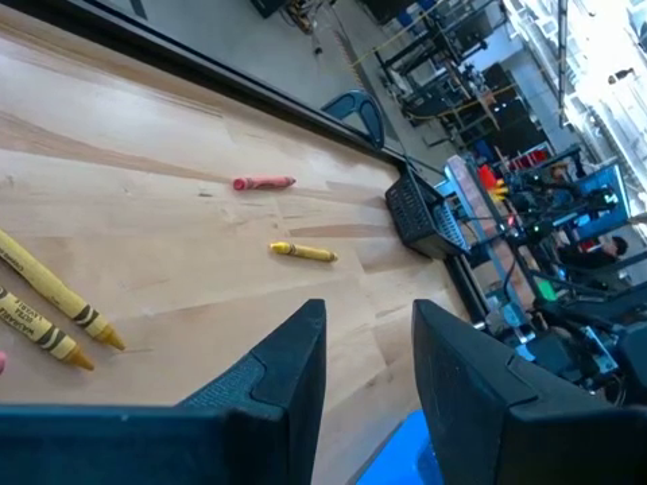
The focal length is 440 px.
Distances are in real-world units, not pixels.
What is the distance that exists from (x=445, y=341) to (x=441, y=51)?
5.306m

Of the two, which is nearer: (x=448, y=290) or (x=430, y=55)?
(x=448, y=290)

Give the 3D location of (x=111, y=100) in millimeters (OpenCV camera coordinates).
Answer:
(-132, -88, 273)

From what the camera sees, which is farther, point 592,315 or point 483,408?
point 592,315

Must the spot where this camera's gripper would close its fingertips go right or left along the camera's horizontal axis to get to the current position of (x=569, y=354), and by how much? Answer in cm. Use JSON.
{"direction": "right", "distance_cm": 23.4}

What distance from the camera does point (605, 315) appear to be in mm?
609

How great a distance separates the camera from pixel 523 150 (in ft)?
14.557

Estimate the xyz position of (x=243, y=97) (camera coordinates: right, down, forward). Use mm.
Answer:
(-75, -136, 413)

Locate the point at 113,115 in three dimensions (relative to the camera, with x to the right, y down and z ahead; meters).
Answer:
(-0.128, -0.078, 0.269)

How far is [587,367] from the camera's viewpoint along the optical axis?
1.361ft

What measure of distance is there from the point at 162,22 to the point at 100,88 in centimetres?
227.7

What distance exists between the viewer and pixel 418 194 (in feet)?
1.966

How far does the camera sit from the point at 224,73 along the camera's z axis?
1.232ft

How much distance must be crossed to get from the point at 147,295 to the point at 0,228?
0.072 meters

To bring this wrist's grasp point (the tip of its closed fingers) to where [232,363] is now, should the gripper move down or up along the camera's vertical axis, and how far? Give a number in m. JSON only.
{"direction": "down", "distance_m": 0.050}

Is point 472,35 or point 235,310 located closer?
point 235,310

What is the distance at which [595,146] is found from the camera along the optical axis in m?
4.139

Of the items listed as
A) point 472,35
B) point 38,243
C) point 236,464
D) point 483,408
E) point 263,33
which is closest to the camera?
point 236,464

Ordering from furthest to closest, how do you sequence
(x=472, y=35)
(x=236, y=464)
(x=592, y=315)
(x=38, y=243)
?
(x=472, y=35) > (x=592, y=315) > (x=38, y=243) > (x=236, y=464)

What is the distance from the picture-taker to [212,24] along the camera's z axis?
2673 millimetres

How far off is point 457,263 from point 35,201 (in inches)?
26.36

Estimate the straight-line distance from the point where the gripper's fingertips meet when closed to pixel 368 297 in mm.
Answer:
337

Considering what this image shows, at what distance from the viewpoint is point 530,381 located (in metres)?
0.064

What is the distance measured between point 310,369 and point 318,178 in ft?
1.383

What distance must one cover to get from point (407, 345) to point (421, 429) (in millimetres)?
171

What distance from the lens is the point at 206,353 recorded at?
0.242 metres

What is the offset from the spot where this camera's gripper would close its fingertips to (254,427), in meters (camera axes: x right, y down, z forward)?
(-0.019, -0.003, -0.069)
